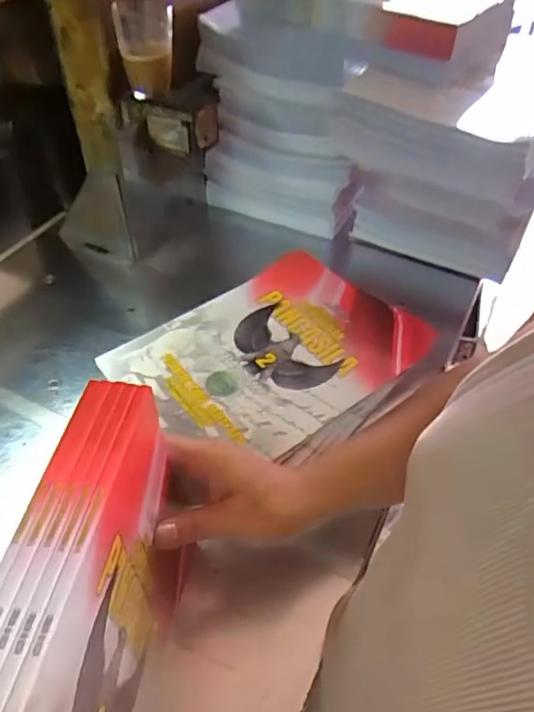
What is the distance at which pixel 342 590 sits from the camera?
457 mm

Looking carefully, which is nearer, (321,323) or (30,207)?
(321,323)

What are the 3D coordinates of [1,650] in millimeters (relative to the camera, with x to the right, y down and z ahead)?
(-114, 126, 236)

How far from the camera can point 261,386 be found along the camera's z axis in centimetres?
56.9

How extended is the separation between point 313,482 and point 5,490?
0.297 m

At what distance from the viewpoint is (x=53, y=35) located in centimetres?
60.5

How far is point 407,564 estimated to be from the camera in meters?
0.294

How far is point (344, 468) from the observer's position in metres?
0.432

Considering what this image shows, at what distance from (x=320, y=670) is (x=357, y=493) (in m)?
0.134

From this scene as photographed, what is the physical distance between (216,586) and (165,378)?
0.679 feet

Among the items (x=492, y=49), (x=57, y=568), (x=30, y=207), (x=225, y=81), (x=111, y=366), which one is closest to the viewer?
(x=57, y=568)

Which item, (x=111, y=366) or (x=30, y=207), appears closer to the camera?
(x=111, y=366)

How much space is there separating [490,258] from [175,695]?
1.874 ft

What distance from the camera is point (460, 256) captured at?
2.263 feet

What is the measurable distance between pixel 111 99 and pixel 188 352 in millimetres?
327

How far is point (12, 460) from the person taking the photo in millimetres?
541

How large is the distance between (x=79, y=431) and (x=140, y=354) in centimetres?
28.2

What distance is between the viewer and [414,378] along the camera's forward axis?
59.8 cm

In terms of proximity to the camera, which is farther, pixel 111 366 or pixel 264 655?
pixel 111 366

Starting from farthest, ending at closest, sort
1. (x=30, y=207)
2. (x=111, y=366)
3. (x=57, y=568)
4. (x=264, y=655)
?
(x=30, y=207)
(x=111, y=366)
(x=264, y=655)
(x=57, y=568)

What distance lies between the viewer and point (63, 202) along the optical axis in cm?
82.6

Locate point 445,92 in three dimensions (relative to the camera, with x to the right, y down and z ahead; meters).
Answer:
(0.196, -0.289, 0.606)

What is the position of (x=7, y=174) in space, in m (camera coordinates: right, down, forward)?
(-0.346, -0.241, 0.734)
